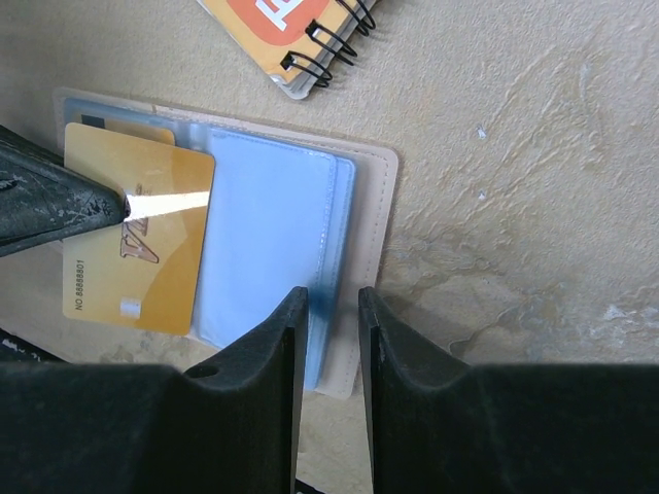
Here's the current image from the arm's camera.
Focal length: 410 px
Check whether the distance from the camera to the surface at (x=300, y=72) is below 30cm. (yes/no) yes
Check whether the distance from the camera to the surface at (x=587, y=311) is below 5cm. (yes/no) no
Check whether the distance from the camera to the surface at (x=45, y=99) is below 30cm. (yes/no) yes
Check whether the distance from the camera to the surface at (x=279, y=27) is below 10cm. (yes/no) no
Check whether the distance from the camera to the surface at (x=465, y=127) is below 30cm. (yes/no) yes
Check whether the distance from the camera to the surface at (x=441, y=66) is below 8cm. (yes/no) no
